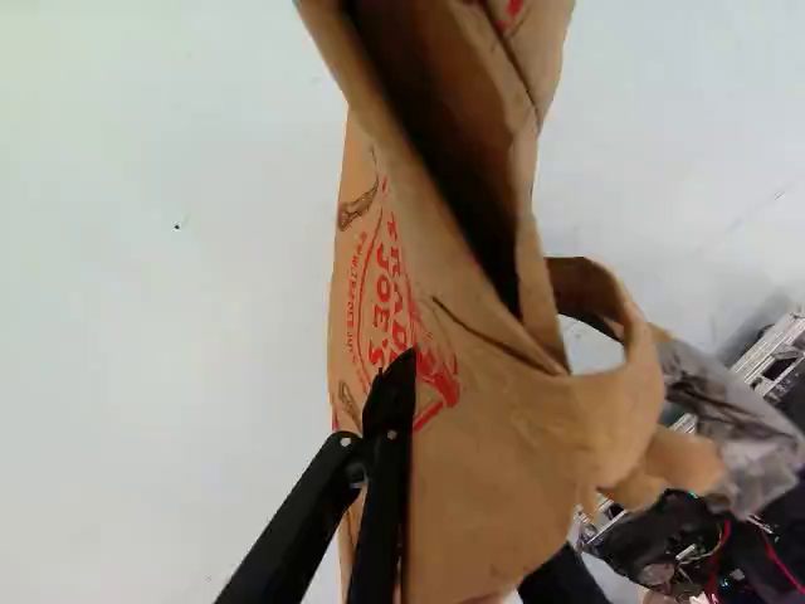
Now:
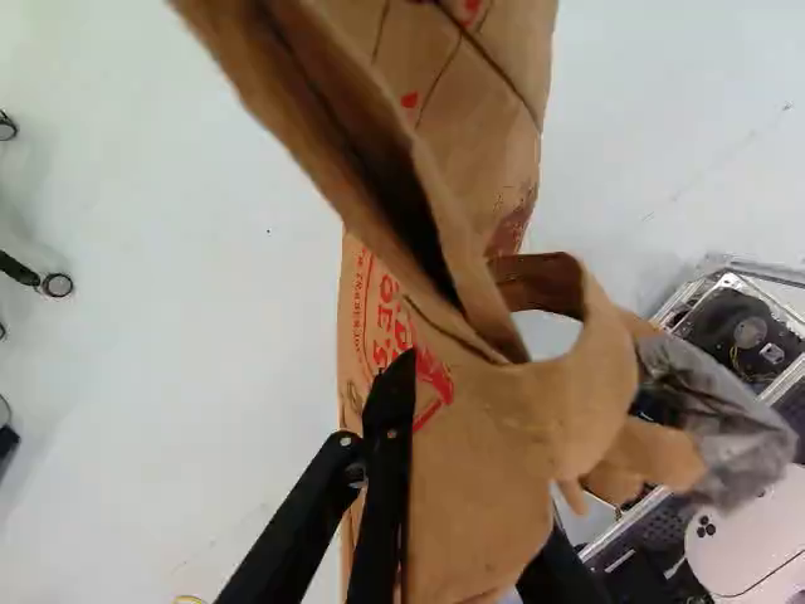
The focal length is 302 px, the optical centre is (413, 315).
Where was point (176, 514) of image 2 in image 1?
[104, 581]
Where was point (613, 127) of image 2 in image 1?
[713, 83]
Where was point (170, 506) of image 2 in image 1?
[95, 573]
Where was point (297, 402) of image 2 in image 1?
[243, 462]
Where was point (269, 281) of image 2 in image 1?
[187, 302]
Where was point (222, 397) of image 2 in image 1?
[137, 455]
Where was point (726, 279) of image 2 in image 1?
out of view
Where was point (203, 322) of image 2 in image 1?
[95, 359]
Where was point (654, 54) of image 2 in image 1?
out of view
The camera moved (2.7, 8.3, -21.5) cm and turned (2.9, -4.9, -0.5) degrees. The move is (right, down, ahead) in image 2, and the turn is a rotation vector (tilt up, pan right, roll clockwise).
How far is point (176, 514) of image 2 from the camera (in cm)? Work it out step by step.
Match in image 1: (104, 581)
Lens distortion: too large to triangulate
Depth by eye ≈ 105.6 cm
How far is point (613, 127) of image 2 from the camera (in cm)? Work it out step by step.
Match in image 1: (713, 83)
Lens distortion: too large to triangulate
Depth by eye ≈ 54.0 cm
